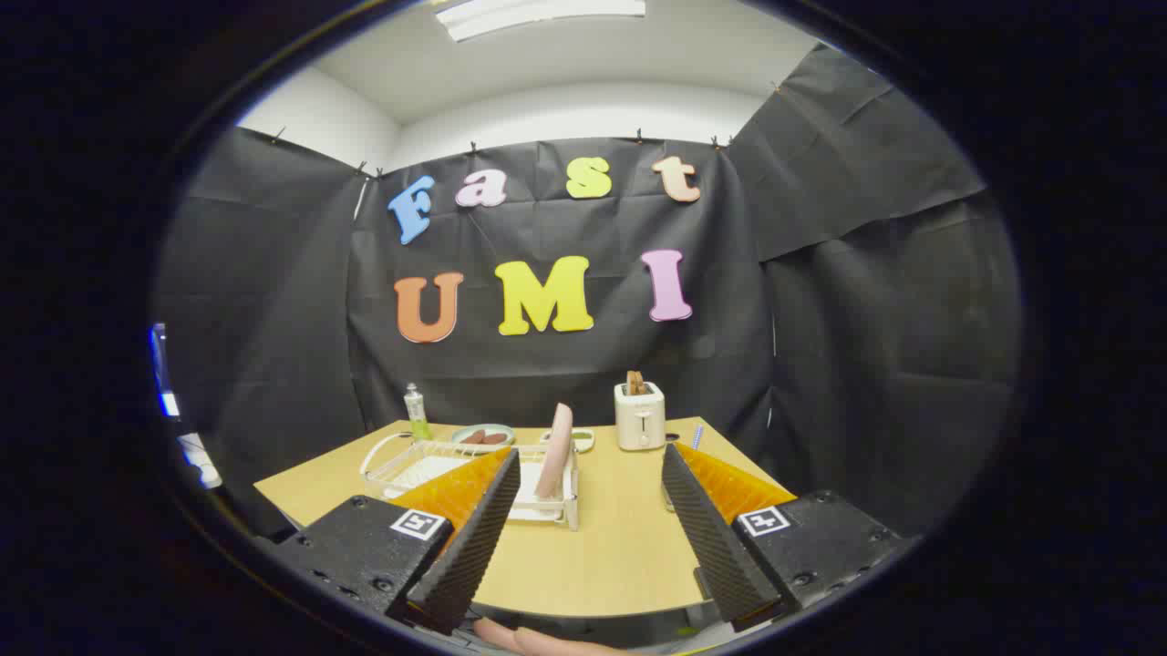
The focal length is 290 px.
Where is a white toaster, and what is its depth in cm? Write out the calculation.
Location: (639, 415)
Edges: (615, 418), (664, 414)
Apparent span = √((664 - 615)² + (418 - 414)²) = 49 px
Physical span ≈ 12.1 cm
Depth = focal length × physical span / apparent span = 290 × 12.1 / 49 = 71.6 cm
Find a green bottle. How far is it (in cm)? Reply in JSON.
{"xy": [418, 415], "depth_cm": 73.3}
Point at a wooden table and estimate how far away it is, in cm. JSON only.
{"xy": [602, 547], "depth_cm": 31.2}
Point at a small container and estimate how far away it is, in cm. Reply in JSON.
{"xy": [695, 438], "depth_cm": 68.1}
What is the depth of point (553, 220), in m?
1.03
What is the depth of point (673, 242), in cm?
102.6
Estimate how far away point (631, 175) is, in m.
1.04
